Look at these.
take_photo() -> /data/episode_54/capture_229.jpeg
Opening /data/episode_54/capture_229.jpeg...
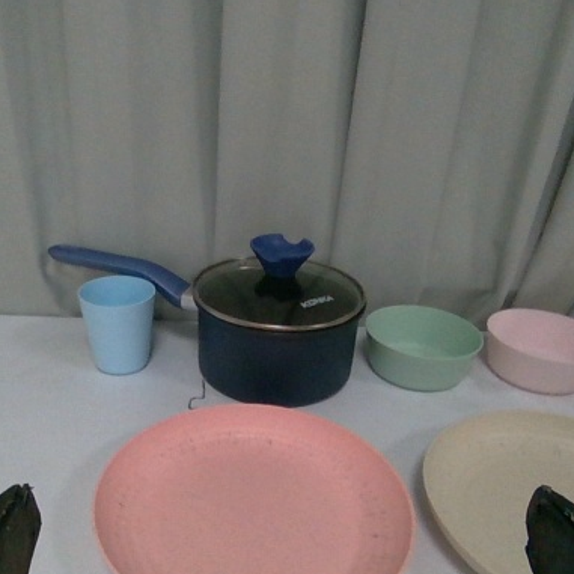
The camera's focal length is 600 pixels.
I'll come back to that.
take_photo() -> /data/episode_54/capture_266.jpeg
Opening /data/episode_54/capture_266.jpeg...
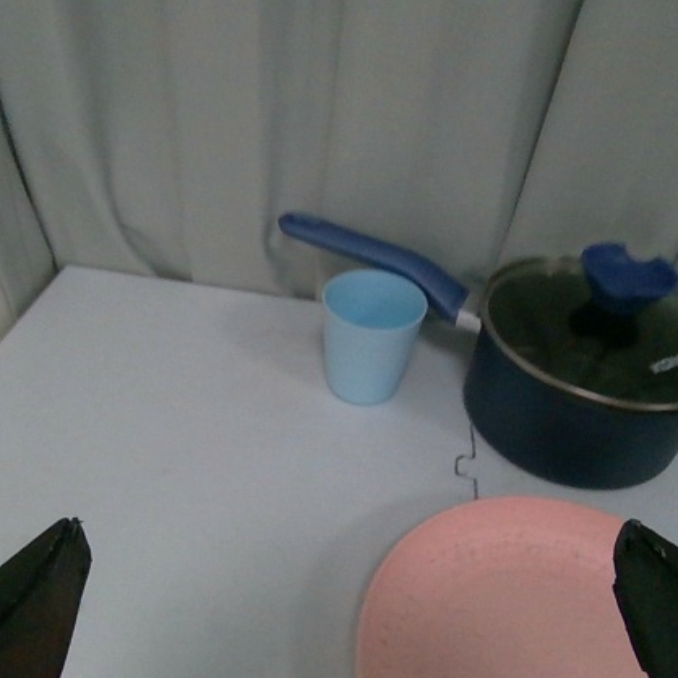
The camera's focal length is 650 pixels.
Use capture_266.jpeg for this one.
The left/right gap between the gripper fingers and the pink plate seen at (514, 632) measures 5.0 inches to the right.
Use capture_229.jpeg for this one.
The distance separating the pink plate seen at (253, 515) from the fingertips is 14.2 inches.
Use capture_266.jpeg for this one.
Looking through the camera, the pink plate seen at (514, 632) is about 14.6 inches away.
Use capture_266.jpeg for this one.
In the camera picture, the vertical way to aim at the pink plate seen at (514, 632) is down.
